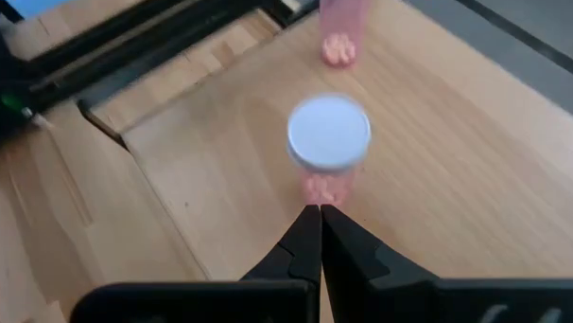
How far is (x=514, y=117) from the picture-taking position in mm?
157

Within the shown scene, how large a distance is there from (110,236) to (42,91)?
20.8cm

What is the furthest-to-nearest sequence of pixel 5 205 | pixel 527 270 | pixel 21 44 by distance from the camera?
pixel 21 44, pixel 5 205, pixel 527 270

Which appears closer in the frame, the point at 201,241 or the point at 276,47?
the point at 201,241

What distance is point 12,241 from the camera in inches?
12.24

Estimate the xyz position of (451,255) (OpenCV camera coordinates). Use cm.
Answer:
(7.3, 4.1, 13.3)

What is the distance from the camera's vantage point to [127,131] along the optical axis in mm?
177

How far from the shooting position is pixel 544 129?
0.15 metres

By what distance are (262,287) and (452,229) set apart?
5.12 inches

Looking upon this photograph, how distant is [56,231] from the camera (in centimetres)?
31.1

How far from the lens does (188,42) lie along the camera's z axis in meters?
0.41

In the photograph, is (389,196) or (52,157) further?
(52,157)

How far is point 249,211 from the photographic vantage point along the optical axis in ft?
0.49

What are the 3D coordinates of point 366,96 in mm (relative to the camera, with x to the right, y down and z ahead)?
(45, -37, 171)

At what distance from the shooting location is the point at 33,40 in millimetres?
431

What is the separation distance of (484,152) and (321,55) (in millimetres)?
105

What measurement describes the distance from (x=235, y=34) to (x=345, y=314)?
0.40 m
